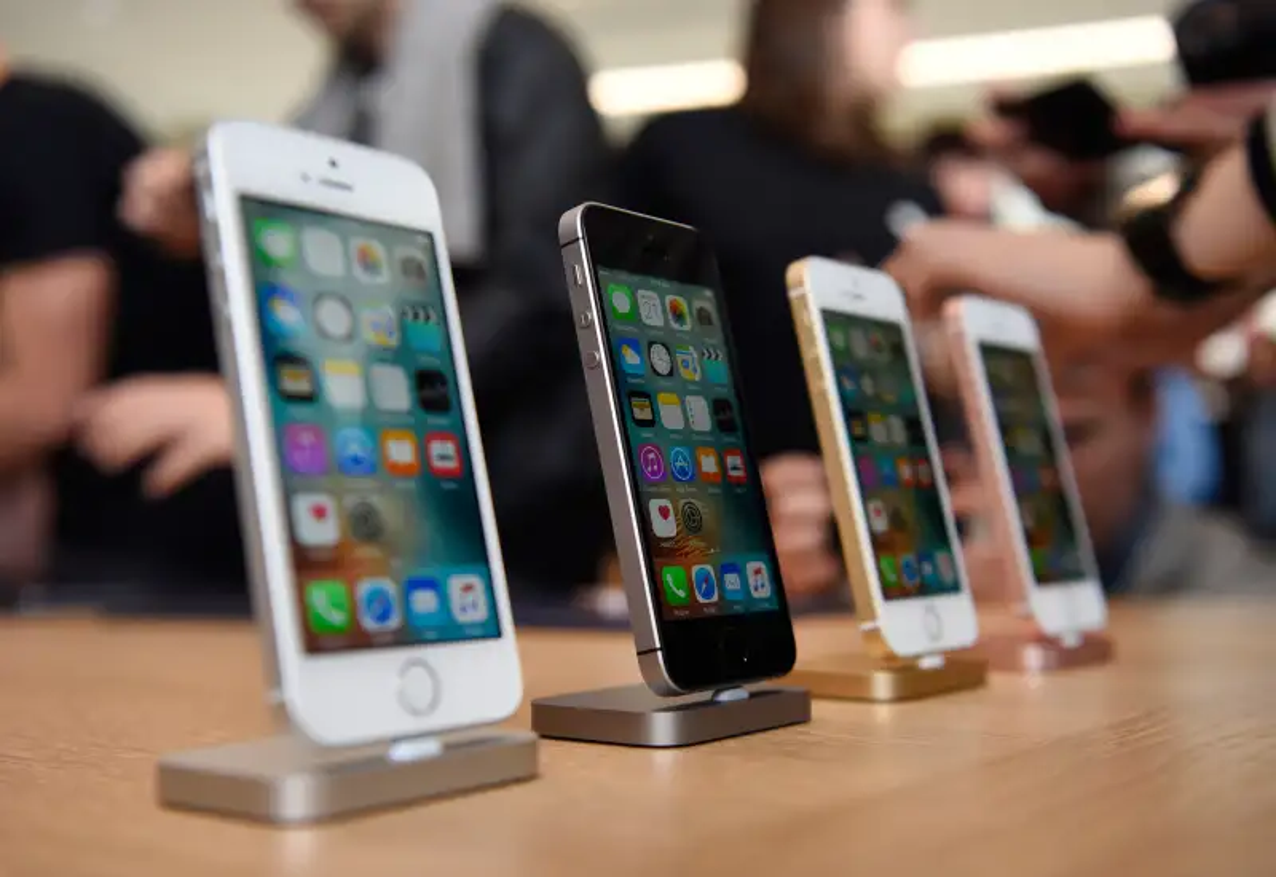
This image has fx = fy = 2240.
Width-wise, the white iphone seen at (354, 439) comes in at 5.0 centimetres.
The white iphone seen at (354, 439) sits 46.9 centimetres from the camera.
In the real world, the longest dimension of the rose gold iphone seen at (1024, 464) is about 11.4 centimetres.
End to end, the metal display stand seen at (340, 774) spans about 7.5 centimetres.
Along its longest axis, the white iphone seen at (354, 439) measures 12.9 centimetres.
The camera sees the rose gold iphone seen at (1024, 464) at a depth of 73.3 centimetres.
